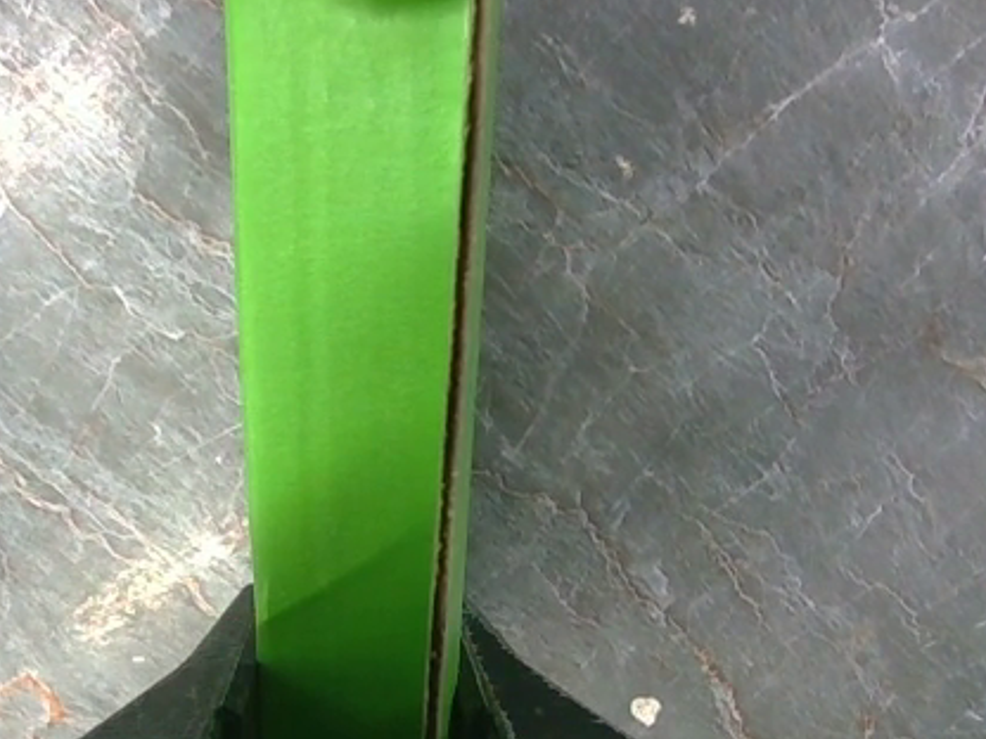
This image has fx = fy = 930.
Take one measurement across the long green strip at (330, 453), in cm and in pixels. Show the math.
Actual span ~ 2.1 cm
Opposite edges: (248, 456), (447, 450)
Span in pixels = sqrt((447 - 248)**2 + (456 - 450)**2) = 199 px
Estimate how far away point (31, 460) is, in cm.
18.6
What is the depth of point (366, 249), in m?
0.089
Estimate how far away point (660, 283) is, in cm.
17.3
